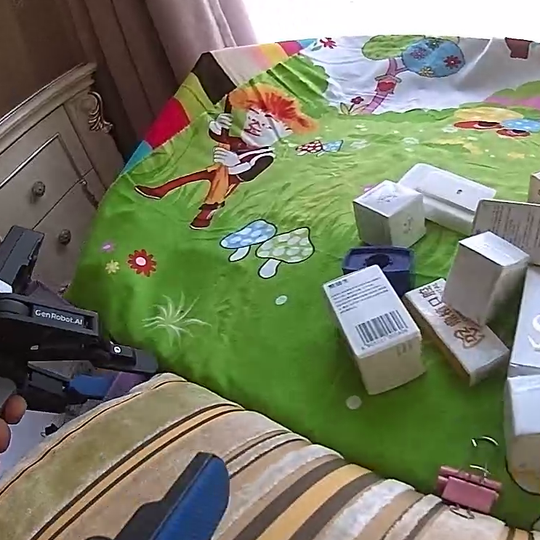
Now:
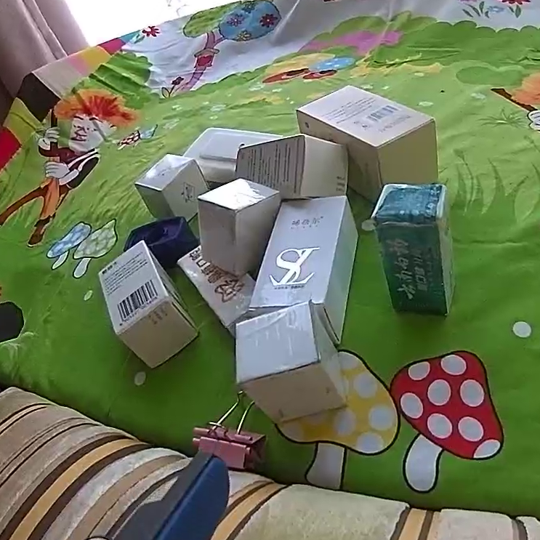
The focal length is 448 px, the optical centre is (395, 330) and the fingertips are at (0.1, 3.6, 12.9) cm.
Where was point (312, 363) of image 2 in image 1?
out of view
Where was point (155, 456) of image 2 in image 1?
[399, 490]
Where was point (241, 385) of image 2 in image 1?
[509, 436]
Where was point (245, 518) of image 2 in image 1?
out of view
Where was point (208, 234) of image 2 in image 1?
[461, 280]
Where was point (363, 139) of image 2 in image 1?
out of view
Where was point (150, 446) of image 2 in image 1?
[383, 476]
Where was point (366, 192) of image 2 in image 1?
out of view
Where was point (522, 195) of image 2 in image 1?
out of view
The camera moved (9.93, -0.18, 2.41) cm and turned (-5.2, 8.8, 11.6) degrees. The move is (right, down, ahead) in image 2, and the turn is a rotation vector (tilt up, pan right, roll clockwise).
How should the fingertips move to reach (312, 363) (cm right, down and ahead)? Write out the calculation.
Same point in image 1: out of view, so can't triangulate
Depth ≈ 18.3 cm
Right of the camera = (x - centre x) · depth / focal length = (312 - 395) · 18.3 / 448 = -3.4 cm
Down from the camera = (y - centre y) · depth / focal length = (363 - 330) · 18.3 / 448 = 1.3 cm
Offset = (right, down, depth) - fingertips = (-3.4, 1.3, 18.3) - (0.1, 3.6, 12.9) = (-3.5, -2.3, 5.4) cm
Between the fingers? no
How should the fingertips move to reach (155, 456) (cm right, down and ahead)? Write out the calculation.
Same point in image 1: (399, 490)
Lens distortion: too large to triangulate
Depth ≈ 18.6 cm
Right of the camera ≈ -11.5 cm
Down from the camera ≈ 6.0 cm
Offset = (right, down, depth) - fingertips = (-11.5, 6.0, 18.6) - (0.1, 3.6, 12.9) = (-11.6, 2.4, 5.7) cm
Between the fingers? no
